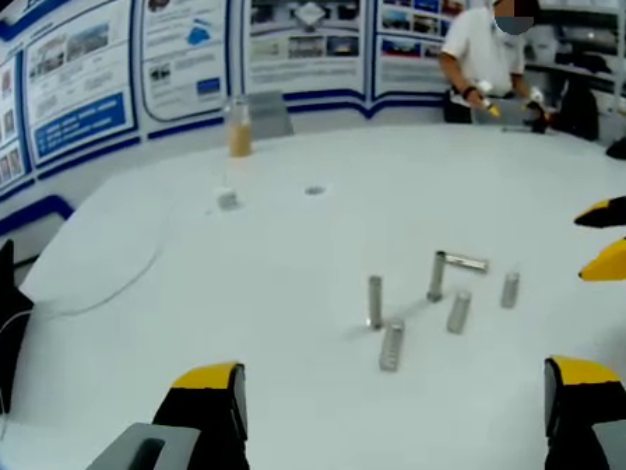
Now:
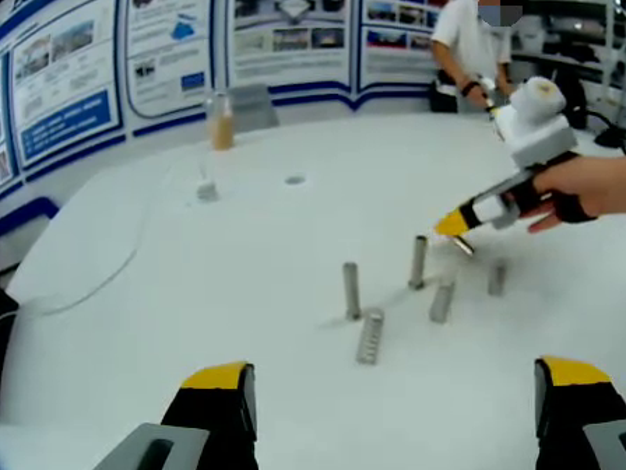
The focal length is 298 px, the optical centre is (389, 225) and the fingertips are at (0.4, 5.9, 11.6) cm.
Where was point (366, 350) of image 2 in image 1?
[388, 358]
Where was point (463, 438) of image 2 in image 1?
[476, 440]
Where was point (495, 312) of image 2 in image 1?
[508, 322]
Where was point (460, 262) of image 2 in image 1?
[476, 275]
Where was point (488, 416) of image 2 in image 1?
[500, 419]
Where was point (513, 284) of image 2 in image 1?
[525, 296]
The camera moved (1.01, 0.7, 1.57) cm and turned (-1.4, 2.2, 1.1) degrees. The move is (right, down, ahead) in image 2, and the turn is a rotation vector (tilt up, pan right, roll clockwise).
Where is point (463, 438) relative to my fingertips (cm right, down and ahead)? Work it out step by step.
In image 1: (476, 440)
Lens distortion: too large to triangulate
Depth by eye ~ 16.1 cm
Right of the camera ~ 5.0 cm
Down from the camera ~ 14.6 cm
From the fingertips = (right, down, depth) - fingertips = (5.0, 14.6, 16.1) - (0.4, 5.9, 11.6) = (4.6, 8.7, 4.5) cm
Between the fingers? no
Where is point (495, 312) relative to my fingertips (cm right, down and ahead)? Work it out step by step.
In image 1: (508, 322)
Lens distortion: too large to triangulate
Depth by eye ~ 26.9 cm
Right of the camera ~ 10.3 cm
Down from the camera ~ 8.5 cm
From the fingertips = (right, down, depth) - fingertips = (10.3, 8.5, 26.9) - (0.4, 5.9, 11.6) = (9.9, 2.6, 15.3) cm
Between the fingers? no
